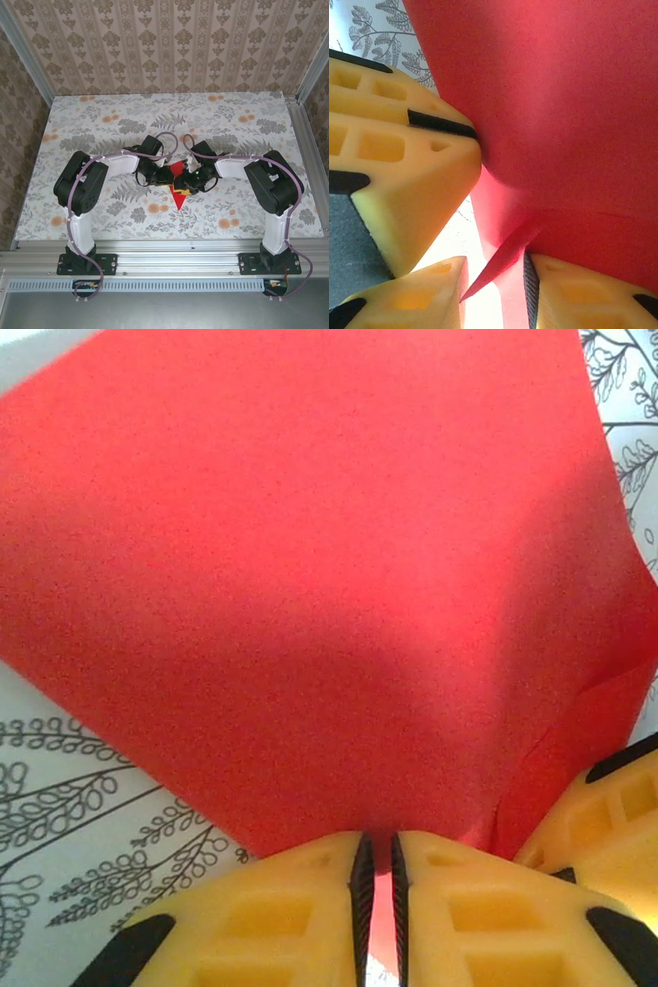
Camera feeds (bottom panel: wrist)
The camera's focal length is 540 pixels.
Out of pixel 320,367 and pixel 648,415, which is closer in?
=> pixel 320,367
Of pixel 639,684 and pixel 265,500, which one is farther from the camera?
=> pixel 639,684
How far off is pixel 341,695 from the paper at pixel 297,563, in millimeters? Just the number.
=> 21
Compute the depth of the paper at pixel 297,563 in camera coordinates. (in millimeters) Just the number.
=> 72
